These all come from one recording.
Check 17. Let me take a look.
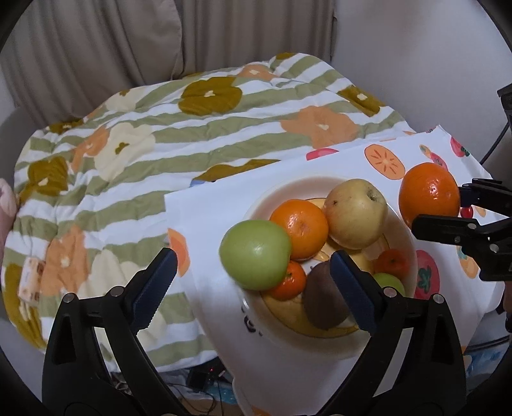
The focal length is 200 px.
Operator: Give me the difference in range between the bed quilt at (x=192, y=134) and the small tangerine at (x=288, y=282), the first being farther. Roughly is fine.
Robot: About 0.45 meters
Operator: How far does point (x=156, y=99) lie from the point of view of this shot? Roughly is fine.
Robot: About 0.75 meters
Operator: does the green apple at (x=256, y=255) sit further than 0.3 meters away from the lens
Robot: No
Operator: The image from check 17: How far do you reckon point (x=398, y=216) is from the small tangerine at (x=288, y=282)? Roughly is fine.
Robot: About 0.15 meters
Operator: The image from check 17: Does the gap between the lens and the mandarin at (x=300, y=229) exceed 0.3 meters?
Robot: No
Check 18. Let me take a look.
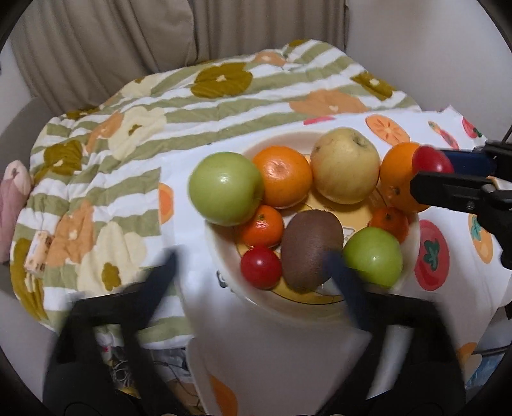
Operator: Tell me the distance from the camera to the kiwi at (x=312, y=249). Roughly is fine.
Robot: About 0.13 meters
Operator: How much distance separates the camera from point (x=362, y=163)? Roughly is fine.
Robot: About 0.14 meters
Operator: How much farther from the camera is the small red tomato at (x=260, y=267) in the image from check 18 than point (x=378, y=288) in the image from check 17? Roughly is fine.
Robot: 0.07 meters
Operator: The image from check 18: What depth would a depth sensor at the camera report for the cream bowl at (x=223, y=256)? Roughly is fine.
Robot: About 0.14 meters
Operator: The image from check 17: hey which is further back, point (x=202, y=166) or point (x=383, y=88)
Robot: Point (x=383, y=88)
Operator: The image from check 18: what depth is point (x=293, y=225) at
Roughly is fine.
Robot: About 0.15 meters
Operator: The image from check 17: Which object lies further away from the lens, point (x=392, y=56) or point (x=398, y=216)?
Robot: Point (x=392, y=56)
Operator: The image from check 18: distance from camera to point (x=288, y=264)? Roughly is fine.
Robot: About 0.13 meters
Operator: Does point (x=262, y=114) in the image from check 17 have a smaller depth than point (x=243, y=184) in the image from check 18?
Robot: No
